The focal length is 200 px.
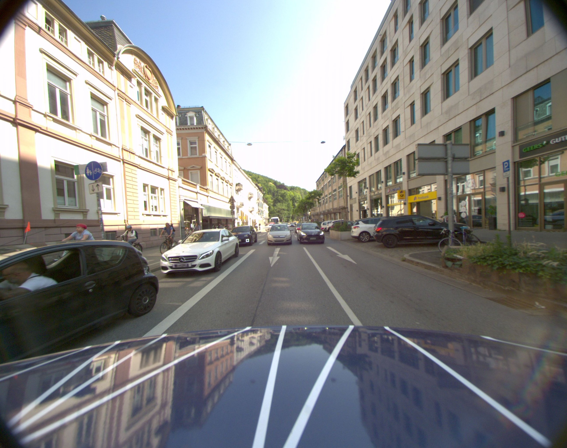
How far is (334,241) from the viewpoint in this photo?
16.6 metres

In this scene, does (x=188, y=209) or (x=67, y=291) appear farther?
(x=188, y=209)

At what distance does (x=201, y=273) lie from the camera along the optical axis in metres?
6.14

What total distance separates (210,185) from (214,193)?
1.44 meters

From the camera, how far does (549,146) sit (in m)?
9.81

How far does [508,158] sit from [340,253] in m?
11.5

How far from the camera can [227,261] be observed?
363 inches

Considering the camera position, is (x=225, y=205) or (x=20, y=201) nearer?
(x=20, y=201)

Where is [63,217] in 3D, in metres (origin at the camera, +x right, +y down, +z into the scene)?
(-10.33, -0.40, 9.28)

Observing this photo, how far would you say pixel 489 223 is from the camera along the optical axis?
41.6 feet

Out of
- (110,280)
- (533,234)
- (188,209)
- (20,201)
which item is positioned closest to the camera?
(110,280)

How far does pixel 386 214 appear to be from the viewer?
26329mm

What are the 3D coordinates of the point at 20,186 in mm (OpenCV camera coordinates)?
(-10302, -1533, 7750)

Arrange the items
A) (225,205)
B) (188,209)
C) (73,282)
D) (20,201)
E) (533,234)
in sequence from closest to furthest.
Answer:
(73,282) → (20,201) → (533,234) → (188,209) → (225,205)

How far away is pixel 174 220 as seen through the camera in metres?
18.3

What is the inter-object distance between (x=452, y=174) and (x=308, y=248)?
768 centimetres

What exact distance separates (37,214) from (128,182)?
5470 mm

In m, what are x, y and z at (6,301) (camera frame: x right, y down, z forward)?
(-3.29, 0.89, 2.36)

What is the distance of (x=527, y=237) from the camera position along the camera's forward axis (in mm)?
10008

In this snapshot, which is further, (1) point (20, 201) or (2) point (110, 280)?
(1) point (20, 201)

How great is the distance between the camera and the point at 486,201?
13148 millimetres

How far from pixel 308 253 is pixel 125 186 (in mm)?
12418

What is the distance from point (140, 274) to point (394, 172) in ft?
87.0
